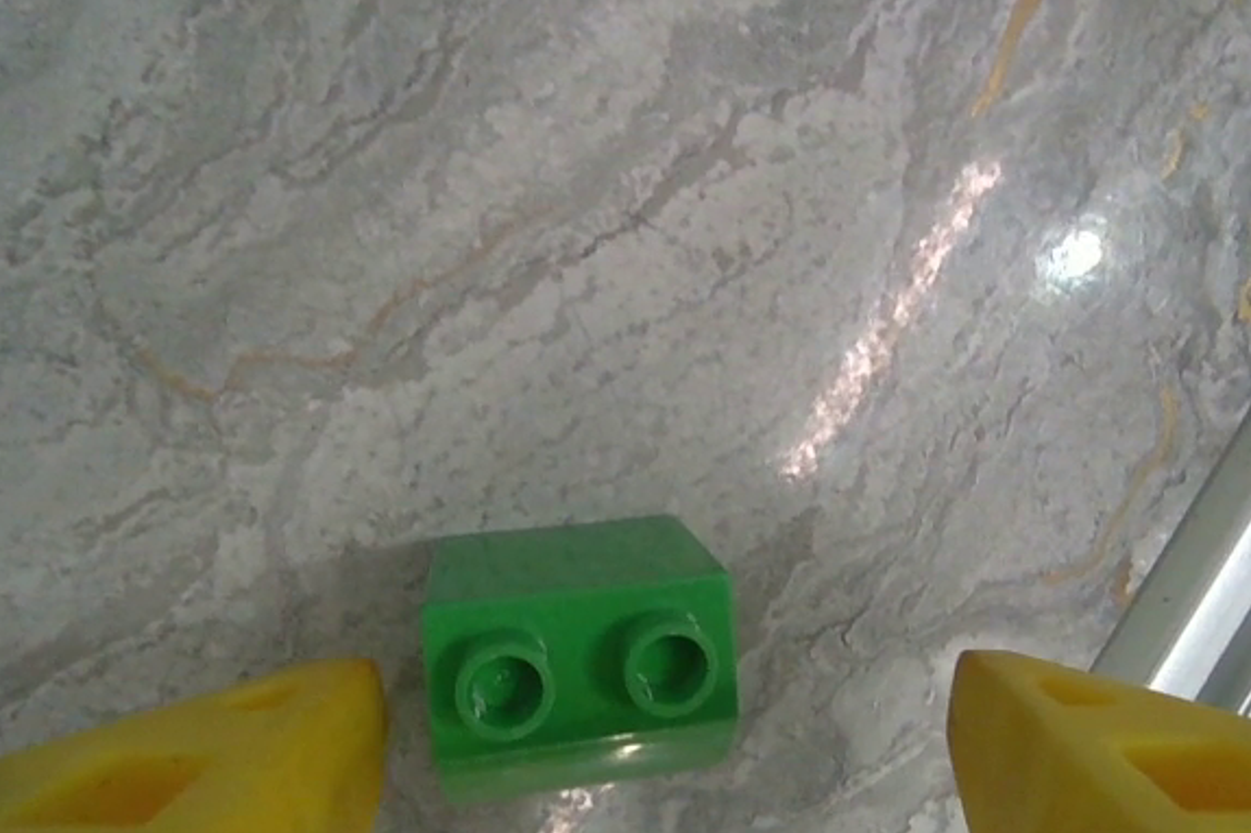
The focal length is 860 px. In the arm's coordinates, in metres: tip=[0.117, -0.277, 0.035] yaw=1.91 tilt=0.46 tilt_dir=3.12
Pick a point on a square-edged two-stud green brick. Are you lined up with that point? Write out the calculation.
Square-edged two-stud green brick: at (580, 653)
Going straight down, the gripper lands at: (663, 702)
Gap right in the picture ≈ -0.010 m
Gap up in the picture ≈ 0.008 m
Picture right, in the arm's axes = (cos(yaw), sin(yaw)) = (cos(1.91), sin(1.91)) = (-0.333, 0.943)
Picture up, in the arm's axes = (-sin(yaw), cos(yaw)) = (-0.943, -0.333)
Move = gap right · picture right + gap up · picture up = -0.010 · (-0.333, 0.943) + 0.008 · (-0.943, -0.333) = (-0.004, -0.012) m
Goal = tip + move = (0.117, -0.277) + (-0.004, -0.012) = (0.113, -0.289) m
Length of the move = √((-0.004)² + (-0.012)²) = 0.013 m
Lined up (within 0.02 m)? 0.013 < 0.02, so yes
